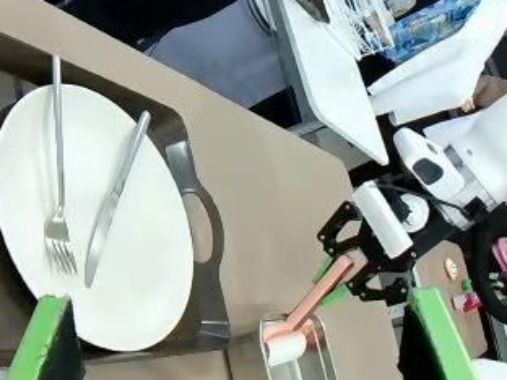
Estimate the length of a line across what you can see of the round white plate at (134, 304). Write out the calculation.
Real span ≈ 25.1 cm
Opposite edges: (29, 93), (154, 343)
Span in pixels = √((154 − 29)² + (343 − 93)²) = 280 px
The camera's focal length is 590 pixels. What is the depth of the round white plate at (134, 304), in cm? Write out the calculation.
Distance from the camera = focal length × real span / span in pixels = 590 × 25.1 / 280 = 52.9 cm
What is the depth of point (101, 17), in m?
1.228
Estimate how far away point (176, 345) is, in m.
0.556
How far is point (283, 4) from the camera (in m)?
1.533
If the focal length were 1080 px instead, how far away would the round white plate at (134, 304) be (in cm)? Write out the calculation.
Distance from the camera = focal length × real span / span in pixels = 1080 × 25.1 / 280 = 96.8 cm
